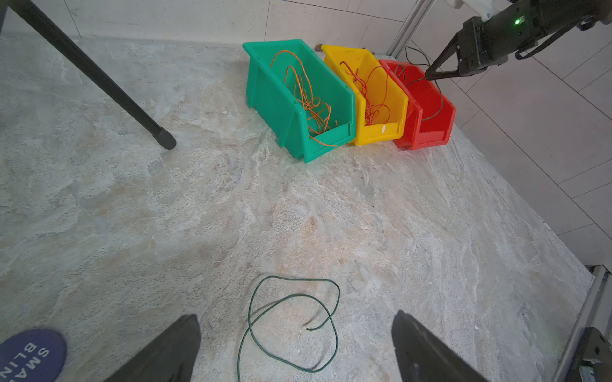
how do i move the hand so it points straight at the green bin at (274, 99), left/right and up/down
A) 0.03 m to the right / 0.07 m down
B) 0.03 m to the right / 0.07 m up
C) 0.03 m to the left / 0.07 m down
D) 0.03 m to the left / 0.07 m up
D)
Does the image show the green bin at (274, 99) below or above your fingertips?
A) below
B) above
B)
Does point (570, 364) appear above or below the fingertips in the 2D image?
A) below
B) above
A)
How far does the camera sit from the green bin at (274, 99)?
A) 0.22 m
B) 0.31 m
B)
